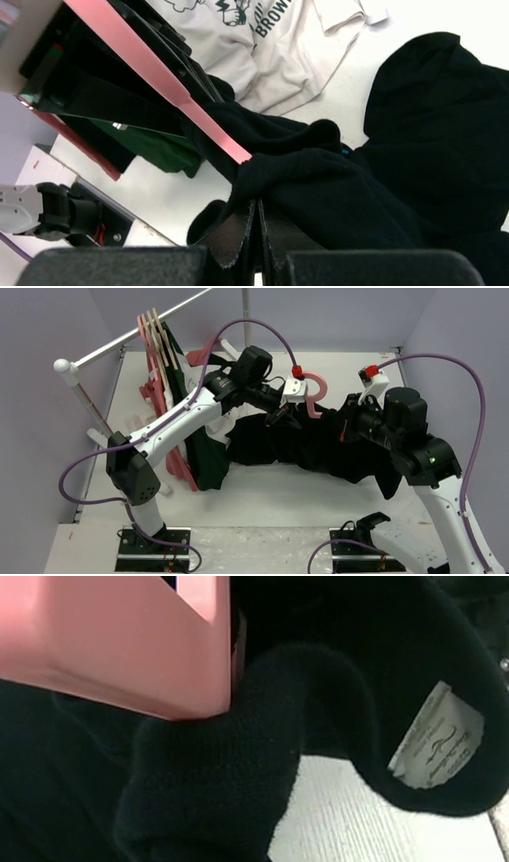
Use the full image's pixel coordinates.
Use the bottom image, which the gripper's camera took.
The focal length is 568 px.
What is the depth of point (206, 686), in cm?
9.3
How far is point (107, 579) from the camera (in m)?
0.059
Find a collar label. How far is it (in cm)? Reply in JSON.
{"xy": [432, 737], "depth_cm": 13.3}
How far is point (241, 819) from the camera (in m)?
0.094
